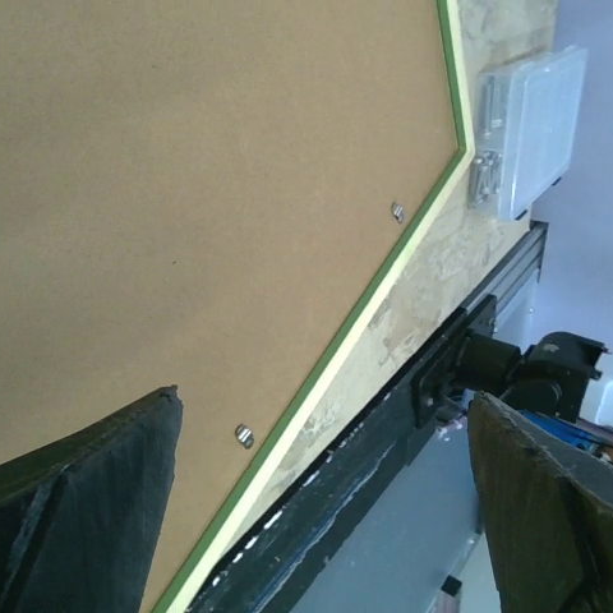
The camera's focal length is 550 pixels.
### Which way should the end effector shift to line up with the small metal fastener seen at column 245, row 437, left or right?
left

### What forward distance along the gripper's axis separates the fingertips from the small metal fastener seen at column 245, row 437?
0.080 m

